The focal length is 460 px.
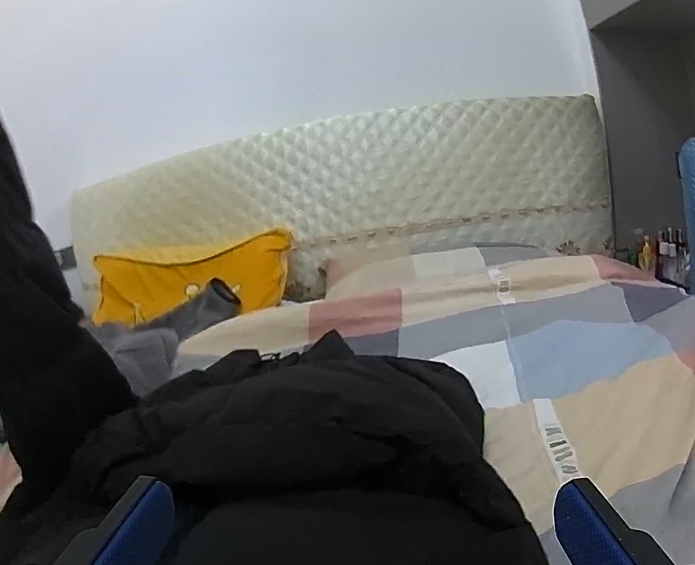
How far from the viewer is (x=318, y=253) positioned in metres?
1.321

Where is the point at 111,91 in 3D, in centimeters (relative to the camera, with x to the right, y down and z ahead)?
(-83.5, -71.1, 138.8)

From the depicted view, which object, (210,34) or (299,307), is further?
(210,34)

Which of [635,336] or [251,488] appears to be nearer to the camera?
[251,488]

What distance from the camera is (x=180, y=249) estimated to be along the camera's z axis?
4.314 ft

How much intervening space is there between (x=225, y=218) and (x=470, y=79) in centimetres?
85.5

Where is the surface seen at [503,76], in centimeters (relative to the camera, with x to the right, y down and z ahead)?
(47.0, -65.4, 126.3)

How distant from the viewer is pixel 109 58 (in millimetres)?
1365

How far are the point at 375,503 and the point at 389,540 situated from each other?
42 millimetres

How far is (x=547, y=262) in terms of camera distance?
3.187ft

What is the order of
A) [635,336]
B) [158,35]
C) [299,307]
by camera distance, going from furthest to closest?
[158,35], [299,307], [635,336]

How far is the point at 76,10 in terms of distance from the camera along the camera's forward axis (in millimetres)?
1330

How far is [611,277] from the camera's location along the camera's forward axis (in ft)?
2.921

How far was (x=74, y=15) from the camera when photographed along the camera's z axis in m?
1.335

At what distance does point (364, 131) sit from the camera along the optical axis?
1.266 metres

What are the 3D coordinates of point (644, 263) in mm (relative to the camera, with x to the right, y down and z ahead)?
(877, -87, 1160)

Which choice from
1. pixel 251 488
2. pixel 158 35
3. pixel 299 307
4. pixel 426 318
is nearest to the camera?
pixel 251 488

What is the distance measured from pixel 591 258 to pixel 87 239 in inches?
59.43

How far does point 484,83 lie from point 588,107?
32.9cm

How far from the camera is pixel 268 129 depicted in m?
1.361

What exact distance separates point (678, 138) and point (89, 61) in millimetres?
2058

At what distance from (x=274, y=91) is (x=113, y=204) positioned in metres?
0.631

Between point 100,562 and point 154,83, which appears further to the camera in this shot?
point 154,83
